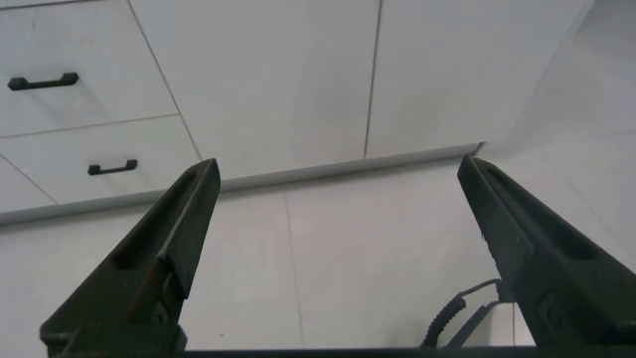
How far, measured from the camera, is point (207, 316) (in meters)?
0.716

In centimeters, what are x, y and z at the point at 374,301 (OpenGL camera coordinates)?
(13.4, -26.7, -72.6)

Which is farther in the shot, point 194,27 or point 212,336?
point 212,336

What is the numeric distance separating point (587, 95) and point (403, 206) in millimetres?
846

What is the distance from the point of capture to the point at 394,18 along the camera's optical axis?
0.589 meters

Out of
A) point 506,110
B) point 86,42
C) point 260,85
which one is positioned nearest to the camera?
point 86,42

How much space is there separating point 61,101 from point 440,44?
0.725m

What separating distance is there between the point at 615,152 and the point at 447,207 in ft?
1.939

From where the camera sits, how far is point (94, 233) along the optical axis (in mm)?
857

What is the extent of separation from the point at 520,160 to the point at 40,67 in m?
1.161

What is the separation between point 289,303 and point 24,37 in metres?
0.670

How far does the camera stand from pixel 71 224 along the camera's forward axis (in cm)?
87.7

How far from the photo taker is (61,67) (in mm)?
540

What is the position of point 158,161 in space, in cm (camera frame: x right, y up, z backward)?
(-35.4, 4.8, -73.8)

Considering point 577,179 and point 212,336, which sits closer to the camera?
point 212,336

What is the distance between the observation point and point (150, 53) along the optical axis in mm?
547

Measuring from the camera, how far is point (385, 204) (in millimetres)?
887

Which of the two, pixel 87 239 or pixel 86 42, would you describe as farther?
pixel 87 239

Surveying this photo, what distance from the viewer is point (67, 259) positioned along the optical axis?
2.676 feet

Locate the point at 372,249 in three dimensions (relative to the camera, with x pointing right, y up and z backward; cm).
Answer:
(14.3, -16.4, -80.6)

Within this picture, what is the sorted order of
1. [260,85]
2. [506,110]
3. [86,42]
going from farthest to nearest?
[506,110]
[260,85]
[86,42]

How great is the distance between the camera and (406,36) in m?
0.621

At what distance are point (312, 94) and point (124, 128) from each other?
1.268 ft
